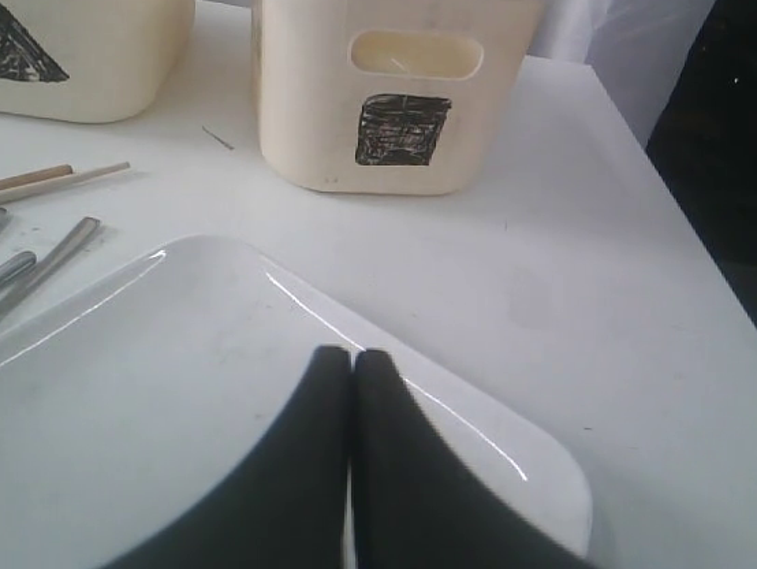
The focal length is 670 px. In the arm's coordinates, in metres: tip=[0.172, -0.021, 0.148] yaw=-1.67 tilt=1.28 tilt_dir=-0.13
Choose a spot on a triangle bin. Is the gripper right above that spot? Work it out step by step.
Triangle bin: pixel (82, 36)
Where the gripper would land: below the picture
Gap right in the picture ≈ -0.149 m
Gap up in the picture ≈ 0.304 m
Picture right, in the arm's axes = (cos(yaw), sin(yaw)) = (cos(-1.67), sin(-1.67)) = (-0.099, -0.995)
Picture up, in the arm's axes = (-sin(yaw), cos(yaw)) = (0.995, -0.099)
Move = gap right · picture right + gap up · picture up = -0.149 · (-0.099, -0.995) + 0.304 · (0.995, -0.099) = (0.317, 0.118) m
Target = tip + move = (0.172, -0.021) + (0.317, 0.118) = (0.489, 0.097) m
Length of the move = √(0.317² + 0.118²) = 0.338 m
Lined up (within 0.02 m)? 0.338 ≥ 0.02, so no
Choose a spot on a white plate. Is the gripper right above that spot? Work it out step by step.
White plate: pixel (125, 391)
Where the gripper would land: below the picture
Gap right in the picture ≈ -0.079 m
Gap up in the picture ≈ 0.108 m
Picture right, in the arm's axes = (cos(yaw), sin(yaw)) = (cos(-1.67), sin(-1.67)) = (-0.099, -0.995)
Picture up, in the arm's axes = (-sin(yaw), cos(yaw)) = (0.995, -0.099)
Move = gap right · picture right + gap up · picture up = -0.079 · (-0.099, -0.995) + 0.108 · (0.995, -0.099) = (0.115, 0.068) m
Target = tip + move = (0.172, -0.021) + (0.115, 0.068) = (0.287, 0.047) m
Length of the move = √(0.115² + 0.068²) = 0.134 m
Lined up (within 0.02 m)? 0.134 ≥ 0.02, so no
